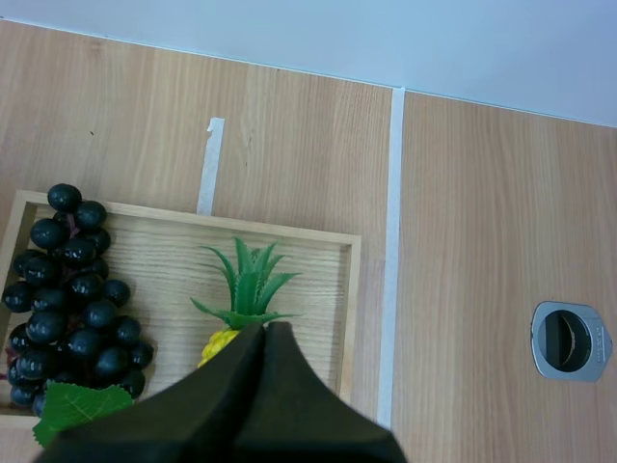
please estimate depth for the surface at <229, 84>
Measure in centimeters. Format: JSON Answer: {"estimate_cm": 33.9}
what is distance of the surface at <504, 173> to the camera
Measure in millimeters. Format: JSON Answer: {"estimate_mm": 365}
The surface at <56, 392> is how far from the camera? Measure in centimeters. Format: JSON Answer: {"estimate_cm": 21.5}
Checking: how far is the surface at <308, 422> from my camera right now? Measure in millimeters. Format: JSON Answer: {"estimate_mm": 56}
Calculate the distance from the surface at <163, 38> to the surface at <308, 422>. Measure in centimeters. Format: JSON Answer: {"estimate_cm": 36.0}
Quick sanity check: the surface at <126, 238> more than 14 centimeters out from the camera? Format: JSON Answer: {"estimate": true}
